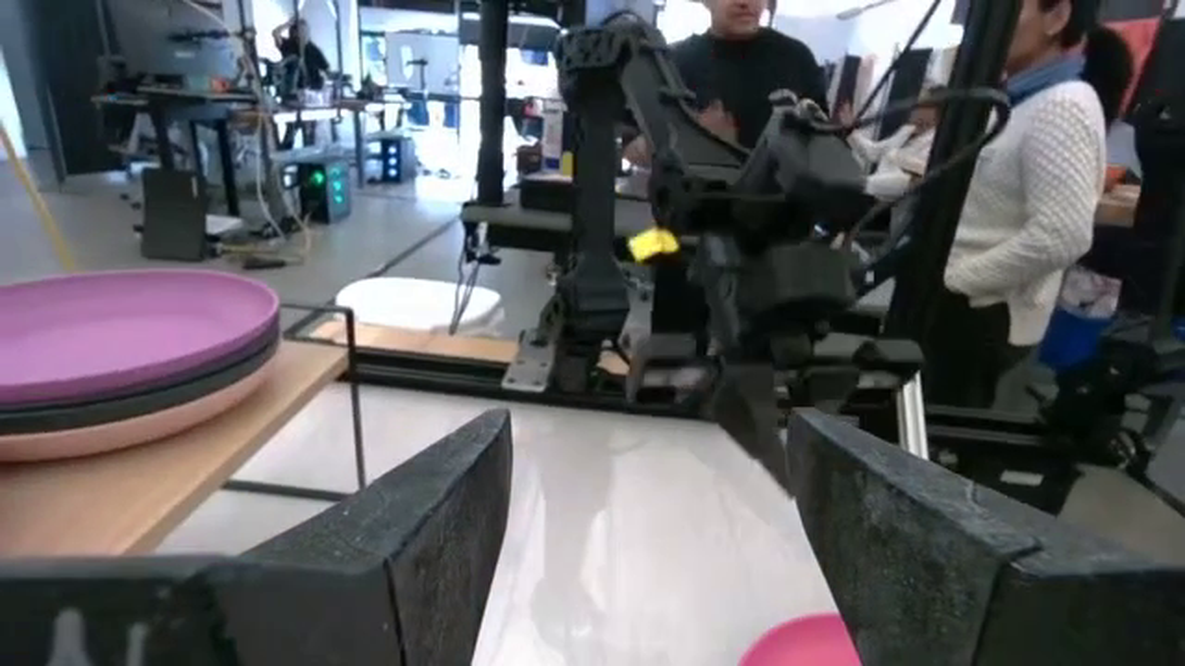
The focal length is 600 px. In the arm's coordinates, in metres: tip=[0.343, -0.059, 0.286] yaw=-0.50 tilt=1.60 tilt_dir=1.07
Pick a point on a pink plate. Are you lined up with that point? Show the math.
Pink plate: at (76, 443)
Where the gripper would land if it went straight down: below the picture
Gap right in the picture ≈ -0.256 m
Gap up in the picture ≈ 0.161 m
Picture right, in the arm's axes = (cos(yaw), sin(yaw)) = (cos(-0.50), sin(-0.50)) = (0.878, -0.479)
Picture up, in the arm's axes = (-sin(yaw), cos(yaw)) = (0.479, 0.878)
Move = gap right × picture right + gap up × picture up = -0.256 × (0.878, -0.479) + 0.161 × (0.479, 0.878) = (-0.148, 0.264) m
Target = tip + move = (0.343, -0.059) + (-0.148, 0.264) = (0.195, 0.205) m
Distance to move = √((-0.148)² + 0.264²) = 0.303 m
Lined up (within 0.02 m)? 0.303 ≥ 0.02, so no
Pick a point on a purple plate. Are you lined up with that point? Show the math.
Purple plate: at (104, 332)
Where the gripper would land if it went straight down: below the picture
Gap right in the picture ≈ -0.320 m
Gap up in the picture ≈ 0.265 m
Picture right, in the arm's axes = (cos(yaw), sin(yaw)) = (cos(-0.50), sin(-0.50)) = (0.878, -0.479)
Picture up, in the arm's axes = (-sin(yaw), cos(yaw)) = (0.479, 0.878)
Move = gap right × picture right + gap up × picture up = -0.320 × (0.878, -0.479) + 0.265 × (0.479, 0.878) = (-0.154, 0.386) m
Target = tip + move = (0.343, -0.059) + (-0.154, 0.386) = (0.189, 0.327) m
Distance to move = √((-0.154)² + 0.386²) = 0.416 m
Lined up (within 0.02 m)? 0.416 ≥ 0.02, so no
